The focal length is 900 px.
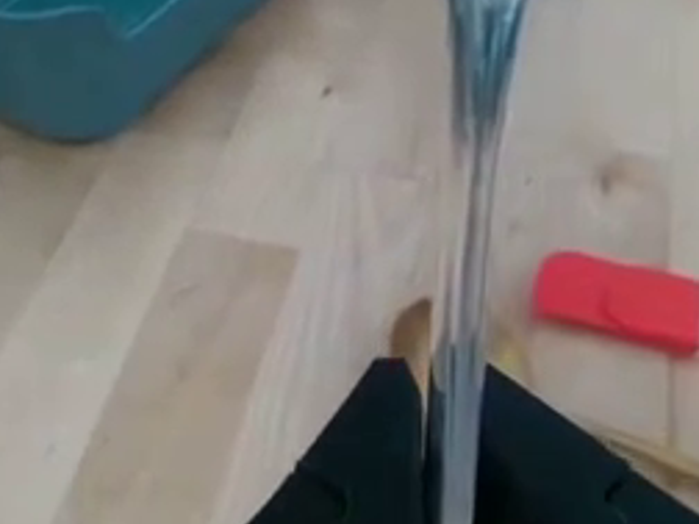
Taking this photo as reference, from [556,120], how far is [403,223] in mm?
92

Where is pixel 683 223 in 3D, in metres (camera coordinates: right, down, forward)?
(0.134, -0.016, 0.358)

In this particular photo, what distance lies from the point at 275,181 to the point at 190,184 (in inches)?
1.44

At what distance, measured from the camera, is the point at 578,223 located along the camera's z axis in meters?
0.36

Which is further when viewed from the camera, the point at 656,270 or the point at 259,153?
the point at 259,153

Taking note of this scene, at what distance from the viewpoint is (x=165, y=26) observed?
1.235ft

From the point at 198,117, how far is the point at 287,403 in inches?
6.18

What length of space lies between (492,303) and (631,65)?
0.525 ft

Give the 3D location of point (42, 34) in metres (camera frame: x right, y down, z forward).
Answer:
(-0.116, -0.086, 0.337)

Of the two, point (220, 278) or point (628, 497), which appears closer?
point (628, 497)

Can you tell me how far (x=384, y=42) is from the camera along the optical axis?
0.44 metres

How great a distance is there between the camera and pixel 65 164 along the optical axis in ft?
1.28

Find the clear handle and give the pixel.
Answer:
(456, 378)

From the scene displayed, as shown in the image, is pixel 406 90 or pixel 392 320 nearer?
pixel 392 320

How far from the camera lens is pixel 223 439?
303 millimetres

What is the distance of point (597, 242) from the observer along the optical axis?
1.160 feet

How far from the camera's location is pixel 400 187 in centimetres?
37.6

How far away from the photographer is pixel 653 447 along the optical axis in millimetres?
295
